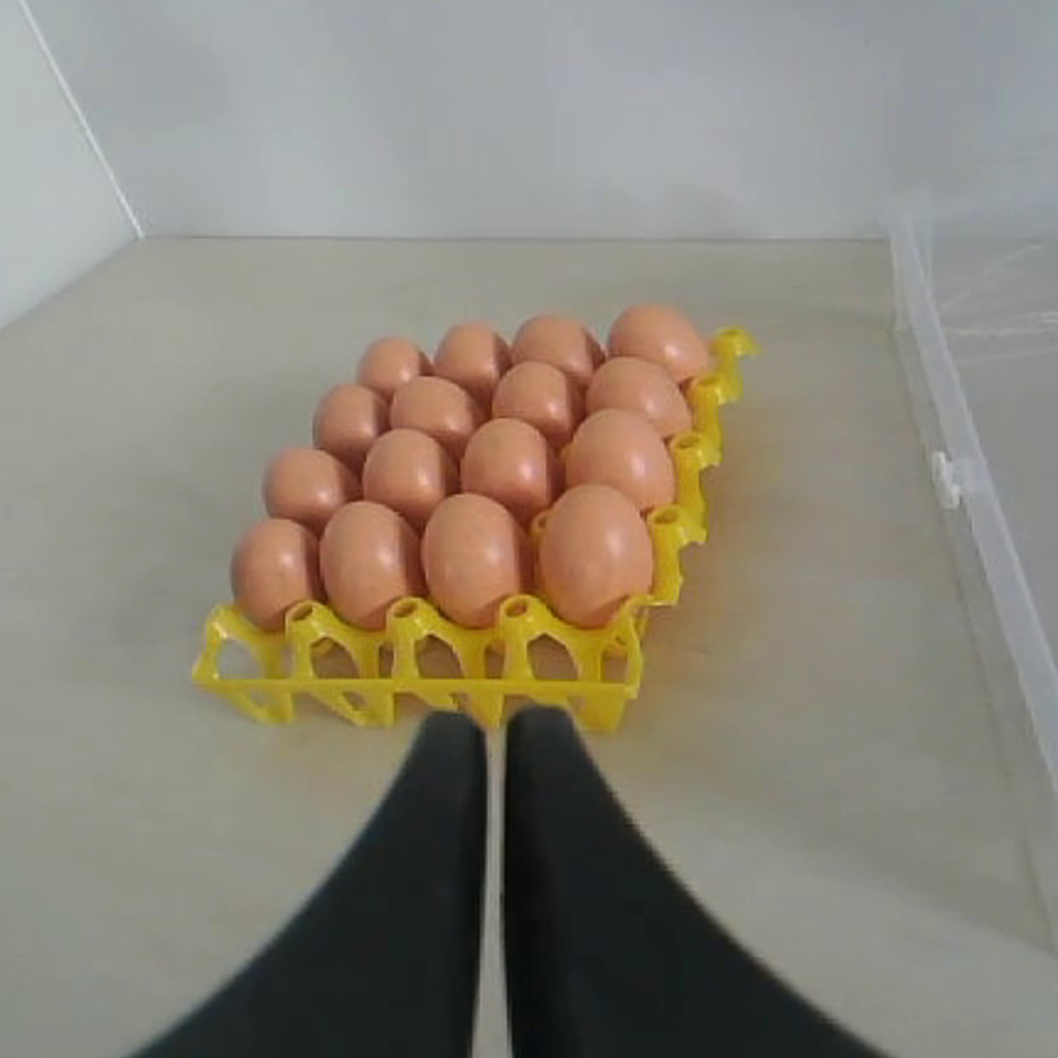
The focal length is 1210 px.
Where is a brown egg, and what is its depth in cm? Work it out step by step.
Location: (596, 552)
Edge pixels: (596, 485), (596, 626)
Size in pixels = 626 - 485 = 141 px
True size ≈ 5.4 cm
Depth = focal length · true size / size in pixels = 1210 · 5.4 / 141 = 46.3 cm
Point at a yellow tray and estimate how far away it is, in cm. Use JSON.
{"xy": [355, 670], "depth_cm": 49.6}
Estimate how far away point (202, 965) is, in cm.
42.0
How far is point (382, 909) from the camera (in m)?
0.081
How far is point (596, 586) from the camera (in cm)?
44.9
